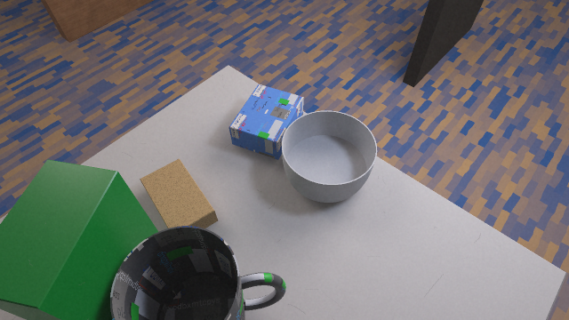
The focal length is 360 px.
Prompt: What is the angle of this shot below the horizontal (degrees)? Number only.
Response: 54

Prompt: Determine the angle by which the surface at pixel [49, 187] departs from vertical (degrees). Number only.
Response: 90

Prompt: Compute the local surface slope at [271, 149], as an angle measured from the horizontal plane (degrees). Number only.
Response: 90

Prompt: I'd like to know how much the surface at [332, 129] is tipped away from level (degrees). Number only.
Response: 82

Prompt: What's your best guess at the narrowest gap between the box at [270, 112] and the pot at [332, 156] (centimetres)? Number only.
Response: 0.5

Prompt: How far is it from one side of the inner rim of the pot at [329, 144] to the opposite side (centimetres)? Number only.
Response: 11.0

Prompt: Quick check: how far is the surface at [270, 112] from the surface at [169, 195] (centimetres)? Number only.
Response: 16.5

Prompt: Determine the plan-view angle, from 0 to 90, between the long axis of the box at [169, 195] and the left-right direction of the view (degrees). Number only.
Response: 54

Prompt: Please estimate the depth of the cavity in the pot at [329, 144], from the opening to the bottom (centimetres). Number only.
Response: 4.2

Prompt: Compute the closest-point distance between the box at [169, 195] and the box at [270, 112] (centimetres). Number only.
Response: 7.2

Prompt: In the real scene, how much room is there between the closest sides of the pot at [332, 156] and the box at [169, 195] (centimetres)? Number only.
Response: 9.5

